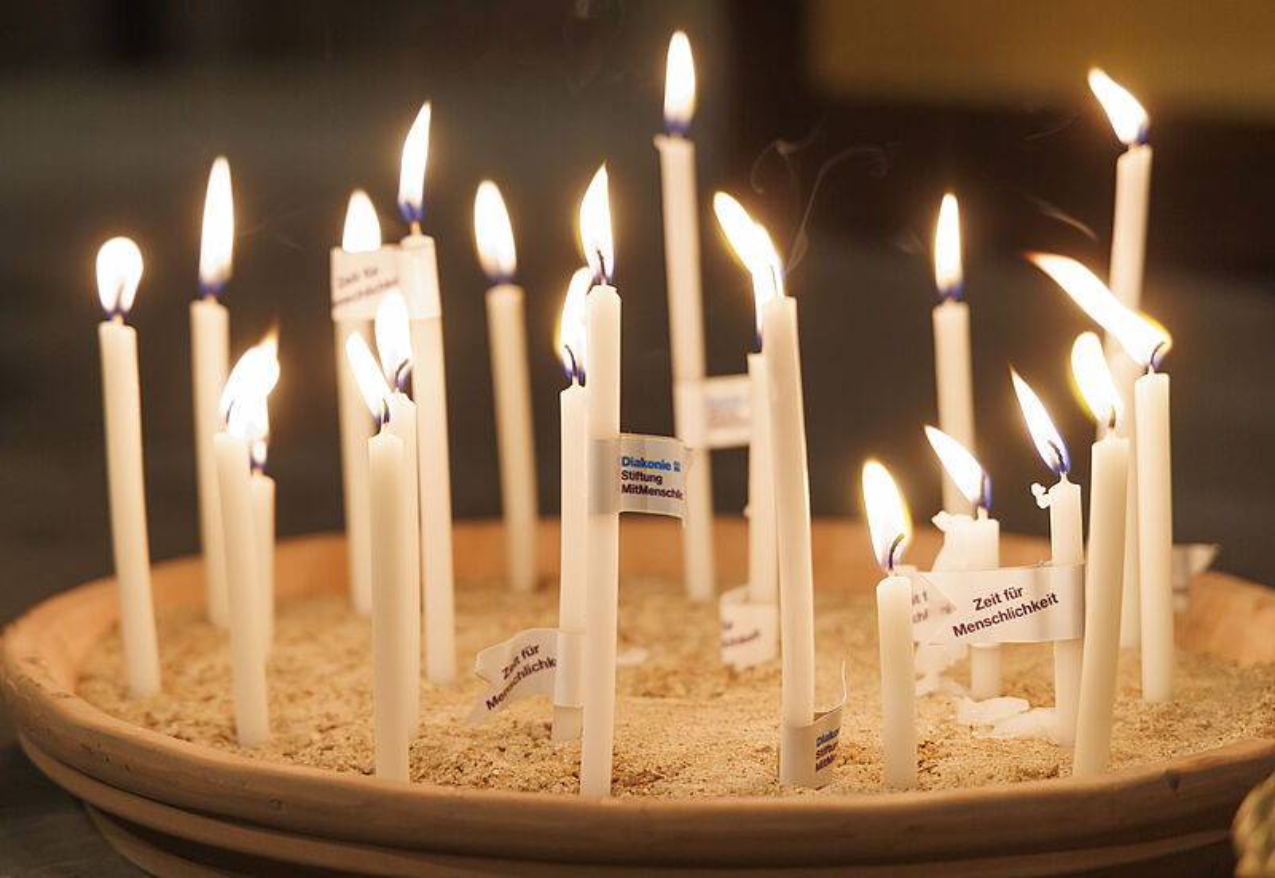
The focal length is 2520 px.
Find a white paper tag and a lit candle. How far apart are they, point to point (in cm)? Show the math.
White paper tag: at (1011, 604), depth ≈ 80.8 cm
Lit candle: at (600, 505), depth ≈ 78.2 cm
Difference across the image ≈ 13.5 cm
Depth difference = 80.8 − 78.2 = 2.6 cm
Total distance = √(difference across the image² + depth difference²) = √(13.5² + 2.6²) = 13.7 cm
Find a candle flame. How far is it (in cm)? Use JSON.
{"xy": [217, 230], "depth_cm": 99.0}
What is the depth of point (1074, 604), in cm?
80.8
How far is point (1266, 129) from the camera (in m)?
1.361
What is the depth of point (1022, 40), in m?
1.387
